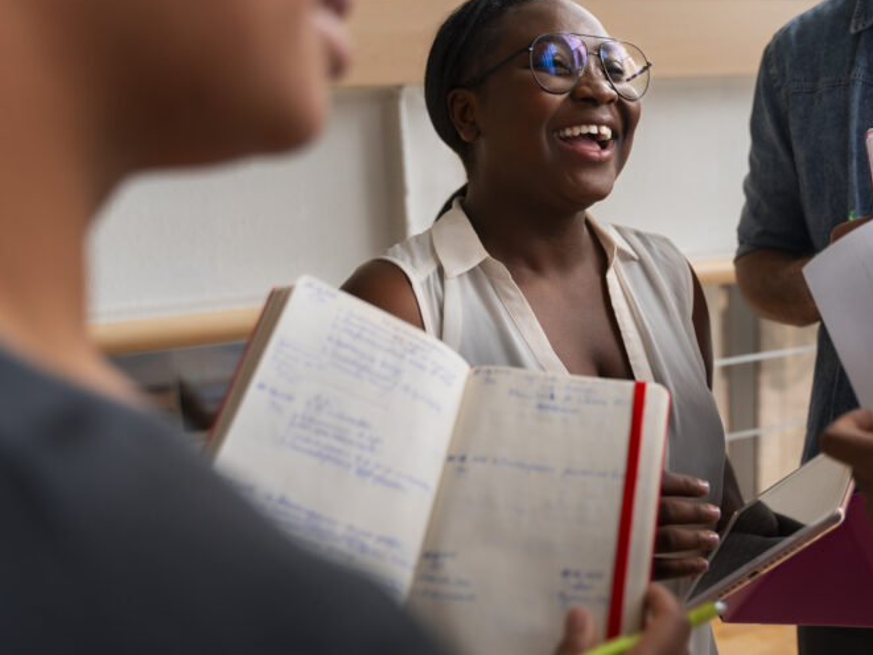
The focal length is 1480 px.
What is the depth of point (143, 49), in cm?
68.9
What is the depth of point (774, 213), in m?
1.527
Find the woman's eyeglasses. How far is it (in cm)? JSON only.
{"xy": [573, 64], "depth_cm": 130.4}
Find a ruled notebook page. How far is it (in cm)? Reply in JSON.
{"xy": [348, 431], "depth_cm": 93.2}
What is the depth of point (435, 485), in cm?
95.4
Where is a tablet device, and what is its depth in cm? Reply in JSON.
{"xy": [775, 527], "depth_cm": 104.6}
